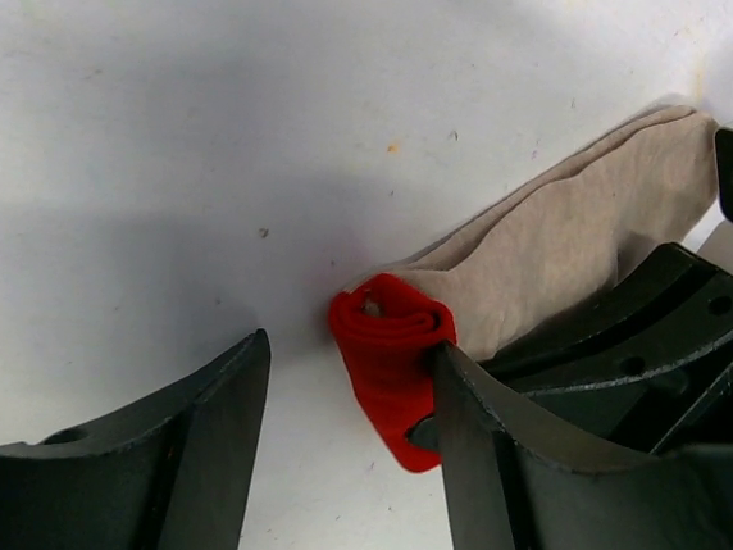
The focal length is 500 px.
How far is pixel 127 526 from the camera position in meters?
0.064

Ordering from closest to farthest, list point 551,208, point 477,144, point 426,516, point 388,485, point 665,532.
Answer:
point 665,532 → point 477,144 → point 551,208 → point 388,485 → point 426,516

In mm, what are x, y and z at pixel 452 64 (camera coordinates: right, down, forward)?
(24, -59, 141)

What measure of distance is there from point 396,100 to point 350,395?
10.4cm

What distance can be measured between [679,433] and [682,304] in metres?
0.045

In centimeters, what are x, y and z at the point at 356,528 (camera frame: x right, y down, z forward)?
(-0.4, 11.8, 22.8)

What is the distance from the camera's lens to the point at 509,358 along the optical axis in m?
0.191

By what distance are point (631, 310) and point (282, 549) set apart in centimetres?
17.0

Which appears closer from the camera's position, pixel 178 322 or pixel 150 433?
pixel 150 433

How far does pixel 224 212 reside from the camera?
128mm

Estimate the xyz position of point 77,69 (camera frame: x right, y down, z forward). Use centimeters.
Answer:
(-5.7, -4.1, 10.0)

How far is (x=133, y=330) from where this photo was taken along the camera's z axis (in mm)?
131

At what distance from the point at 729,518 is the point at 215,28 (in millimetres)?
117

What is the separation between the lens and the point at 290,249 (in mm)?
143

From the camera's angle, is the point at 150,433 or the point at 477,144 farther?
the point at 477,144

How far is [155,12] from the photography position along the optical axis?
10.2 centimetres

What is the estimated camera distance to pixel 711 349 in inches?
6.20

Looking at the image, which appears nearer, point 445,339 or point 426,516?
point 445,339

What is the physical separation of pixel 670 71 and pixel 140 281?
0.197m

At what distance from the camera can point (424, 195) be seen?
0.515ft

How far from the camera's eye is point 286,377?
16.4 cm

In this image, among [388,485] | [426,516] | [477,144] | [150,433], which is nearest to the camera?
[150,433]

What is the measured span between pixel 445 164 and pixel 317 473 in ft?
0.416
